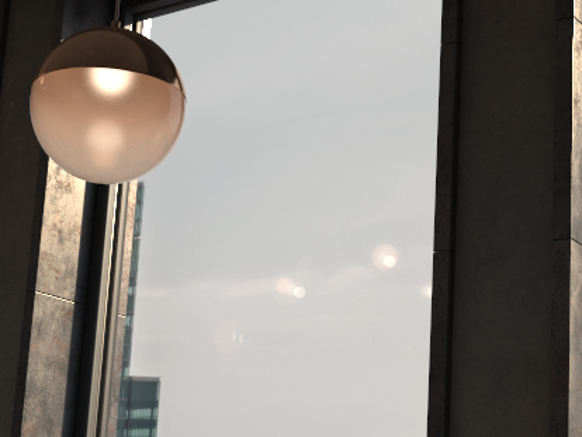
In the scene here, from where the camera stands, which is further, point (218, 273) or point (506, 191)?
point (218, 273)

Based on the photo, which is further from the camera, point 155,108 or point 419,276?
point 419,276

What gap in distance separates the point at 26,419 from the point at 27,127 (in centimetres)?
109

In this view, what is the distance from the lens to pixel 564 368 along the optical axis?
3.10 m

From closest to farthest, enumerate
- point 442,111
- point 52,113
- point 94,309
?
point 52,113, point 442,111, point 94,309

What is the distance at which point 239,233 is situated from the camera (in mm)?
4176

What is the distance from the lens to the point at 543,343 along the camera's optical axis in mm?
3183

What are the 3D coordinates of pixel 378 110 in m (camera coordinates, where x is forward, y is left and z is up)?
(3.98, -0.27, 0.34)

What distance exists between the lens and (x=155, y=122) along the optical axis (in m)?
1.83

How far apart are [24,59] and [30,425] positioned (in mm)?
1388

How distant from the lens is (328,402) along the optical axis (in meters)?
3.81

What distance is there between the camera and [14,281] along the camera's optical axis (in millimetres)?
4354

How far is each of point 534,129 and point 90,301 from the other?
5.95 feet

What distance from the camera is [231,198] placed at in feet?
13.9

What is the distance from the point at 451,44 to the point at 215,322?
124cm

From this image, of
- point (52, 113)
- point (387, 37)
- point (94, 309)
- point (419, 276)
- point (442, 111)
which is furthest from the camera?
point (94, 309)

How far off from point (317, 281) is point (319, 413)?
42 cm

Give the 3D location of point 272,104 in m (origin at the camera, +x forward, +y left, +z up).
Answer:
(4.24, 0.07, 0.38)

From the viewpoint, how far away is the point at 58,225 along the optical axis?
437 cm

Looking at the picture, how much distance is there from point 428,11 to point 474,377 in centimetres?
127

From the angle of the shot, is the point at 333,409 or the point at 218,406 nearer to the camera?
the point at 333,409

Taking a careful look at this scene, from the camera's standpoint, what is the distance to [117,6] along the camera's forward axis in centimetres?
195

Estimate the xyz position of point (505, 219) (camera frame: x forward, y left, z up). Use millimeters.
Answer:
(3330, -559, -6)
